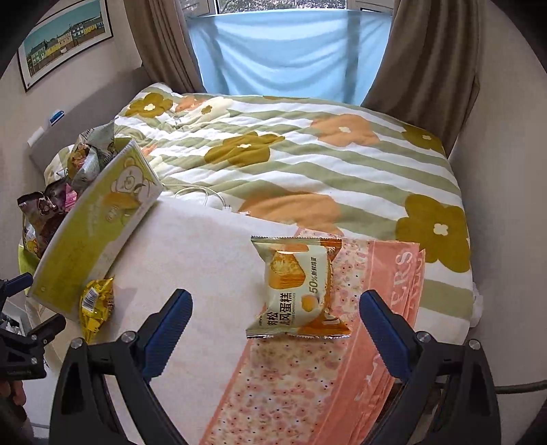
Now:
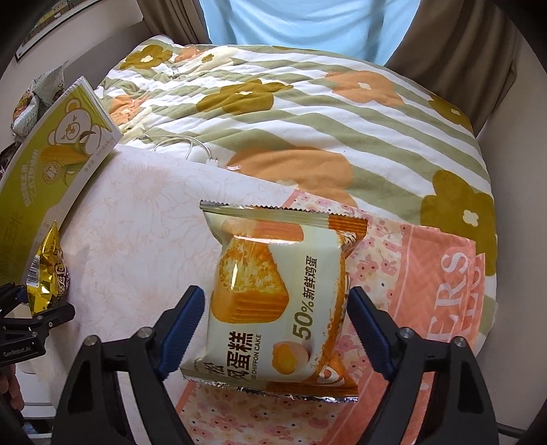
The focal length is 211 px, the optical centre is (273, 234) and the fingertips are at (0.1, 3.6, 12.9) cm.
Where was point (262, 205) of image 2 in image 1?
[282, 236]
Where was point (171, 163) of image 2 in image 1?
[212, 212]
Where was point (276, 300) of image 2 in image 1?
[300, 276]
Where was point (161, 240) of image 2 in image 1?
[218, 262]
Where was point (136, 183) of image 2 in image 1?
[187, 226]
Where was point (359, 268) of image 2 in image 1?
[341, 268]
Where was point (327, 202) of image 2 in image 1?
[319, 233]
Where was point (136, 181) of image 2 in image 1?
[187, 225]
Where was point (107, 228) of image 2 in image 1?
[169, 257]
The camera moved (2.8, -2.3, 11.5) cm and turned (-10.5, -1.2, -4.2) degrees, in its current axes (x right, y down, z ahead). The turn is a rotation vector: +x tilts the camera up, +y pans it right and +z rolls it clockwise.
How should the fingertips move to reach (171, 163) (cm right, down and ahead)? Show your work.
In image 1: (212, 212)
Lens distortion: too large to triangulate
Depth by eye ≈ 20.8 cm
Right of the camera ≈ -11.6 cm
Down from the camera ≈ -8.1 cm
From the fingertips = (right, down, depth) − fingertips = (-11.6, -8.1, 20.8) − (0.1, 3.6, 12.9) = (-11.7, -11.7, 7.9) cm
If I closed now, would that point be between the fingertips? no
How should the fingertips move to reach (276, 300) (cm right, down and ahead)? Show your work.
In image 1: (300, 276)
Lens distortion: small
With the camera's turn undone = (300, 276) rotated by (10.5, 1.2, 4.2) degrees = (302, 239)
Disparity in y = 239 − 300 = -61 px
Pixels from centre = 239 − 234 = 5 px
Depth = (focal length × move down − pixels from centre × move ahead) ÷ disparity = (211 × (-2.3) − 5 × 11.5) ÷ (-61) = (-485.3 − 57.5) ÷ (-61) = -542.8 ÷ (-61) = 8.9 cm
Right of the camera = (x − centre x) × depth ÷ focal length = (276 − 273) × 8.9 ÷ 211 = 0.1 cm
Down from the camera = (y − centre y) × depth ÷ focal length = (300 − 234) × 8.9 ÷ 211 = 2.8 cm
From the fingertips = (right, down, depth) − fingertips = (0.1, 2.8, 8.9) − (0.1, 3.6, 12.9) = (0.0, -0.8, -4.0) cm
If I closed now, would that point be between the fingertips? no
